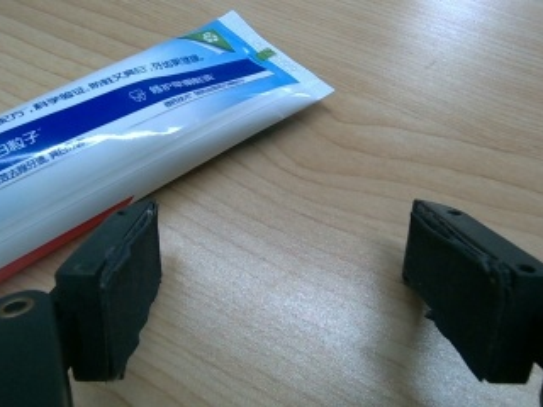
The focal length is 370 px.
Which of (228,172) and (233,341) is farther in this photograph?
(228,172)

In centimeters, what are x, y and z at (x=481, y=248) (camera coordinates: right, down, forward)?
(3.9, 0.8, 7.1)

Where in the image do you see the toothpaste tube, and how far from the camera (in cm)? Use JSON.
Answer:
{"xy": [61, 160], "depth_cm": 9.0}

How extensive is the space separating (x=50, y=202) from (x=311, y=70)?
0.107 meters

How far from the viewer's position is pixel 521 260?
0.067 metres

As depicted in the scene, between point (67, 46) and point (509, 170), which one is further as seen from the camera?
point (67, 46)

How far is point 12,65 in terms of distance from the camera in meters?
0.145

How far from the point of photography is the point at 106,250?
67 millimetres

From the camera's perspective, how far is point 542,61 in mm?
156

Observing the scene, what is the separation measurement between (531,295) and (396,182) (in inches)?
2.56

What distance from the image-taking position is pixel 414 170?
0.415 feet

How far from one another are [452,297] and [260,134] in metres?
0.081

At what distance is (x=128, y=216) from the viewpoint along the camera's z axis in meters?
0.080

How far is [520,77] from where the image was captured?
15.1 cm

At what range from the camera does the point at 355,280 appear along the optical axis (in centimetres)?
10.7

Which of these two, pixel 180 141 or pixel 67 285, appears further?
pixel 180 141

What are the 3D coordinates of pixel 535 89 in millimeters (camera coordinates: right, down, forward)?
(102, -44, 148)

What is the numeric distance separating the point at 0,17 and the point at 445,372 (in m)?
0.220
